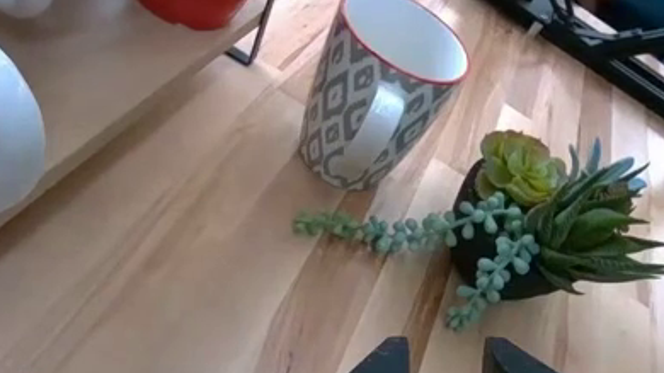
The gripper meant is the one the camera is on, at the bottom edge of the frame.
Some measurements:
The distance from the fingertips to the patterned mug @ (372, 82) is 0.223 m.
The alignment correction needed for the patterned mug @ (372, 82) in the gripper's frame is 0.027 m left and 0.048 m up.
